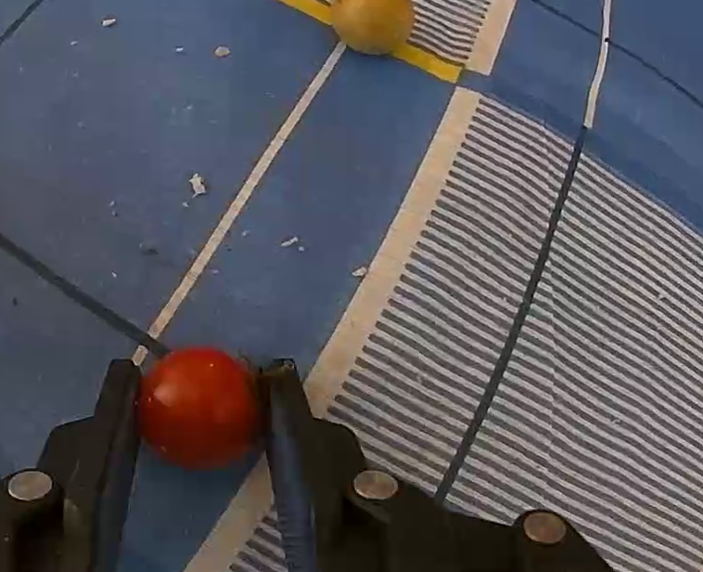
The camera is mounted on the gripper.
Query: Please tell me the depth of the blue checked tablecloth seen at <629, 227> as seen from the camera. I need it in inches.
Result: 6
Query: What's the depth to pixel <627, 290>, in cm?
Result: 15
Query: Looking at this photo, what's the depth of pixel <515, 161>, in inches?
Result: 6
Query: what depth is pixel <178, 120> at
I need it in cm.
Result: 14
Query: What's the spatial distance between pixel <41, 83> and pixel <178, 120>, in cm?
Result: 4
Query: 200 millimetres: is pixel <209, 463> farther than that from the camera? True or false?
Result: false
